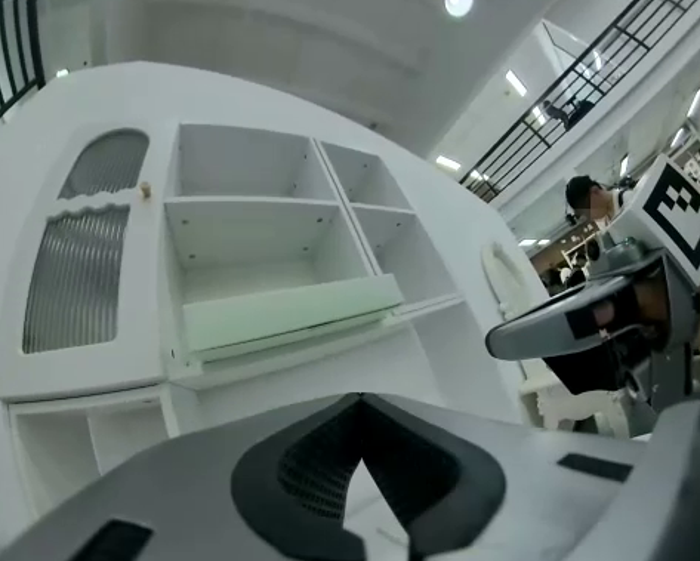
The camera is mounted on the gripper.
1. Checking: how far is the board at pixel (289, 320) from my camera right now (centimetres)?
~28.2 centimetres
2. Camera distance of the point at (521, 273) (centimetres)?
~141.2 centimetres
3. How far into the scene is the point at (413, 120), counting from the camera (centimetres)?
~416.3 centimetres
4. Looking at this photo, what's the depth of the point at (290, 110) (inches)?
~48.7 inches
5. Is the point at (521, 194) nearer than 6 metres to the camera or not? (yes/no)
yes
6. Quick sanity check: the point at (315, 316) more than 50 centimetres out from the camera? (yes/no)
no
